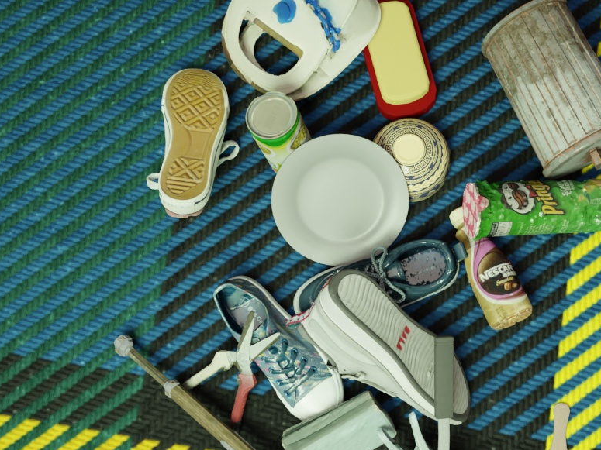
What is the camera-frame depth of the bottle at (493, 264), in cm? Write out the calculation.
Opposite edges: (456, 208), (515, 324)
Real size across the line of sight ~ 17.0 cm
Apparent size = sqrt((515 - 456)**2 + (324 - 208)**2) = 130 px
Focal length ~ 710 px
Depth = focal length * real size / apparent size = 710 * 17.0 / 130 = 92.8 cm
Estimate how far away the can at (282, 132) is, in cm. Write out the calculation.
Opposite edges: (256, 97), (291, 153)
Real size across the line of sight ~ 8.6 cm
Apparent size = sqrt((291 - 256)**2 + (153 - 97)**2) = 66 px
Depth = focal length * real size / apparent size = 710 * 8.6 / 66 = 92.5 cm
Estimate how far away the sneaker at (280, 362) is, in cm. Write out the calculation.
Opposite edges: (225, 280), (328, 410)
Real size across the line of sight ~ 21.3 cm
Apparent size = sqrt((328 - 225)**2 + (410 - 280)**2) = 166 px
Depth = focal length * real size / apparent size = 710 * 21.3 / 166 = 91.1 cm
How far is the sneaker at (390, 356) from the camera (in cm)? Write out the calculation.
Opposite edges: (295, 297), (461, 422)
Real size across the line of sight ~ 26.0 cm
Apparent size = sqrt((461 - 295)**2 + (422 - 297)**2) = 208 px
Depth = focal length * real size / apparent size = 710 * 26.0 / 208 = 88.8 cm
